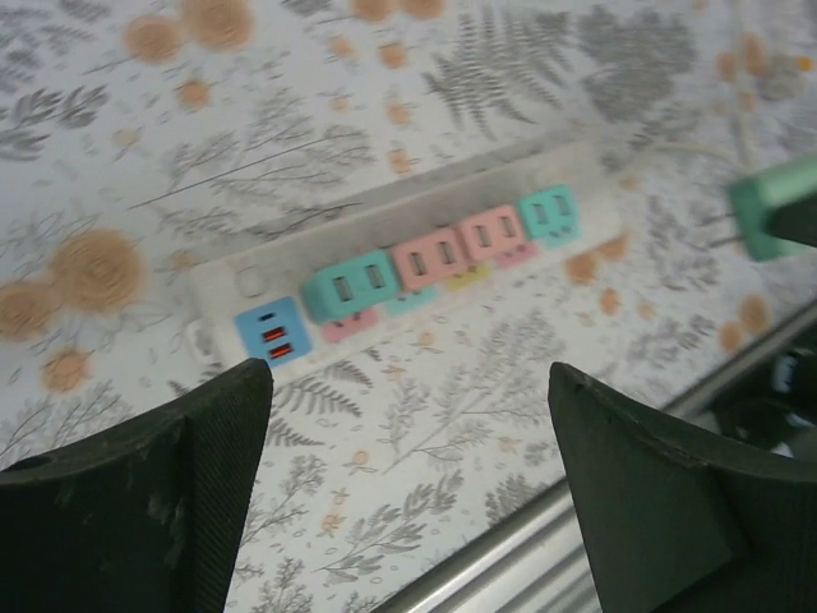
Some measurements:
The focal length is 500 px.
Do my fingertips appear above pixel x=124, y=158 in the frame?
nope
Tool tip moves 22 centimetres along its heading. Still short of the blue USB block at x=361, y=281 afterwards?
nope
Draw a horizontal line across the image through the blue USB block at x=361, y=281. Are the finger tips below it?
yep
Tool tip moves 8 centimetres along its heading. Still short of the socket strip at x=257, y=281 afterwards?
yep
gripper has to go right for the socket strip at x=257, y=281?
nope
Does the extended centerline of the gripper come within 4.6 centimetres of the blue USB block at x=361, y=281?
nope
